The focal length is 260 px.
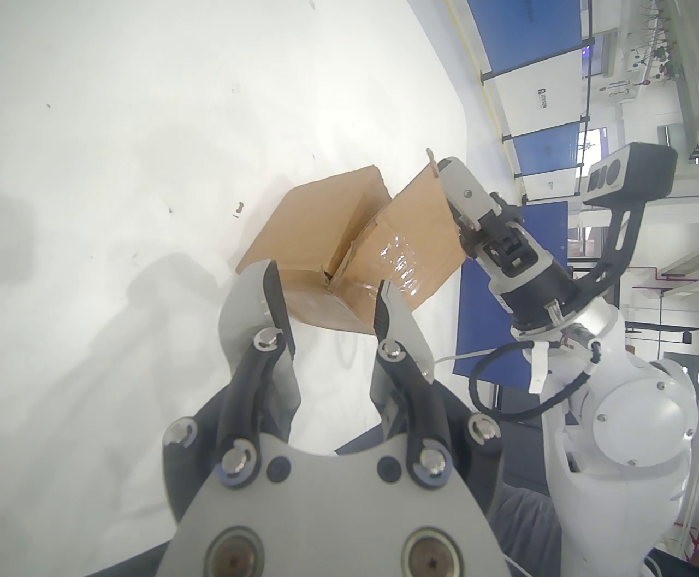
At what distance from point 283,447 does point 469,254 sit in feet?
0.677

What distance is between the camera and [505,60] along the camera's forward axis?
2720 mm

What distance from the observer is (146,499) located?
0.134 meters

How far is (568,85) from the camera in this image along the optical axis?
278.9 centimetres

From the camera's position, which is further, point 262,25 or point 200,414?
point 262,25

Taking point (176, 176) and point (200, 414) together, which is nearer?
point (200, 414)

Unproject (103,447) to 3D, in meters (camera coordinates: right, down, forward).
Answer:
(-0.117, 0.079, 0.120)

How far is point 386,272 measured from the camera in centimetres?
14.7

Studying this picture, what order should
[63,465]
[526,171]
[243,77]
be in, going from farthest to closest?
[526,171], [243,77], [63,465]

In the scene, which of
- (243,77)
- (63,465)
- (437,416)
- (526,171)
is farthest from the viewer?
(526,171)

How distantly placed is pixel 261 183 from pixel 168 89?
7.3 cm

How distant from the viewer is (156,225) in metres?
0.138

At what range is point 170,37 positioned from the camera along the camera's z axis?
0.137 m

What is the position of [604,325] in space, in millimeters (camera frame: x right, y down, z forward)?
(199, 29, 184)

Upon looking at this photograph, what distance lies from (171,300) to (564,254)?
0.680 metres

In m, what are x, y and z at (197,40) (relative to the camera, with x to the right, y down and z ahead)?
(-0.087, -0.152, 0.149)

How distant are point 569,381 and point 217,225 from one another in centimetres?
29.2

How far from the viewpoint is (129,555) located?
0.410 feet

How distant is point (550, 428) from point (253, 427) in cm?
28.8

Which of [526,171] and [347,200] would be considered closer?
[347,200]

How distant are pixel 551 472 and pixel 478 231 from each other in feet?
0.769

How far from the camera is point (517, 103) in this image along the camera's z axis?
3.227 metres

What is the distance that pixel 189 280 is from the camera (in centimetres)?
15.2
